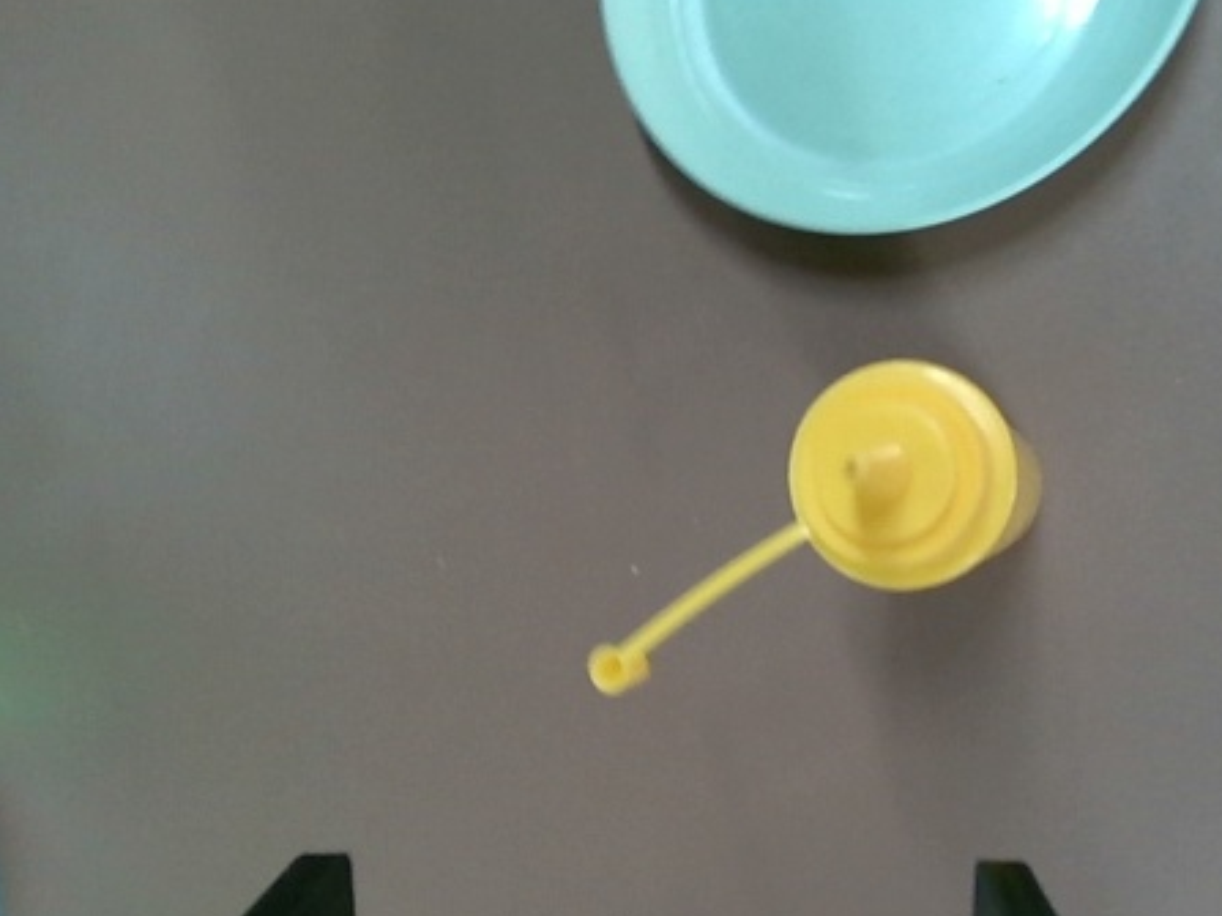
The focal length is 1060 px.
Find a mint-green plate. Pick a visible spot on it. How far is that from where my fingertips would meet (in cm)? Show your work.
Where the fingertips would meet: at (674, 885), depth ~ 16.4 cm
Mint-green plate: at (867, 36), depth ~ 35.7 cm
Forward = object depth - fingertip depth = 35.7 - 16.4 = 19.3 cm
Right of the fingertips ~ 5.3 cm
Down from the fingertips ~ -21.7 cm
Total distance = sqrt(forward**2 + right**2 + down**2) = sqrt(19.3**2 + 5.3**2 + (-21.7)**2) = 29.5 cm
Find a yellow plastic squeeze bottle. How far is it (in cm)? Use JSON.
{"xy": [911, 474], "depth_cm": 20.6}
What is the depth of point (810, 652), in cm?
36.6
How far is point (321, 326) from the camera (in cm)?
43.5
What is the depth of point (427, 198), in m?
0.419
